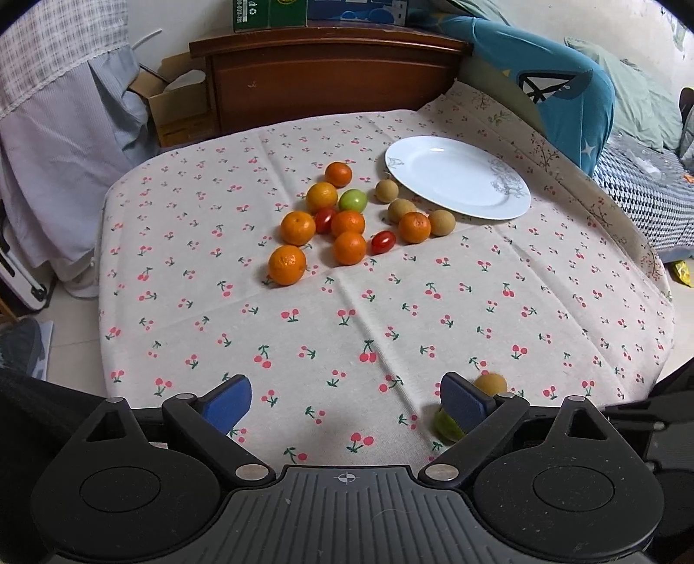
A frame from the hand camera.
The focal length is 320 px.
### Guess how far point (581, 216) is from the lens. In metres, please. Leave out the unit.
0.37

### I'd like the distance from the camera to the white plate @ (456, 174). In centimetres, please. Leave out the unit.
41

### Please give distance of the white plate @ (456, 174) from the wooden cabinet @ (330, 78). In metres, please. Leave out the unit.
0.28

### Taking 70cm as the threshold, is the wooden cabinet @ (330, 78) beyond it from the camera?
no

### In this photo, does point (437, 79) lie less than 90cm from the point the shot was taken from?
yes

